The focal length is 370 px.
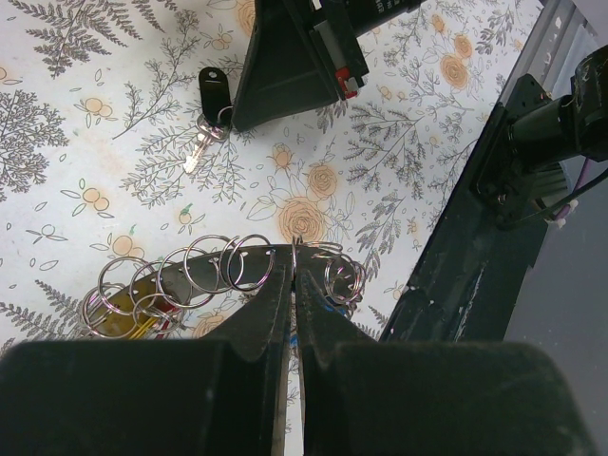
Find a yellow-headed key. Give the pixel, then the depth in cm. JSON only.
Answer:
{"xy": [143, 327], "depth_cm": 22.9}

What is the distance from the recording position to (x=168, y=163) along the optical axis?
10.06 inches

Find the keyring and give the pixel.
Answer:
(204,267)

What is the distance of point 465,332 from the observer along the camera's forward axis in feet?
1.119

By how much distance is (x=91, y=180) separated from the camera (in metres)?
0.233

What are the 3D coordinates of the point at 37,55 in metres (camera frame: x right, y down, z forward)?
(-0.164, -0.111, 0.232)

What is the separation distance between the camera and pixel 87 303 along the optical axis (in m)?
0.218

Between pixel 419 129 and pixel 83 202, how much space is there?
11.68 inches

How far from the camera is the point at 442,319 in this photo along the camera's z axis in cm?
33.4

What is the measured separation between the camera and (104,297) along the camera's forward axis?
0.730 ft

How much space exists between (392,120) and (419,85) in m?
0.058

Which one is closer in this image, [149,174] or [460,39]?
[149,174]

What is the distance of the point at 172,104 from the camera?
26.4 centimetres

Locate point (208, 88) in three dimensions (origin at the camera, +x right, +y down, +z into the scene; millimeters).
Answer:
(-65, -106, 275)

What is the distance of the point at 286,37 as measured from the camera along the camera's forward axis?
8.50 inches

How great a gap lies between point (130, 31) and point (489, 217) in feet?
1.190

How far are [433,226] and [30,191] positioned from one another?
1.030 feet
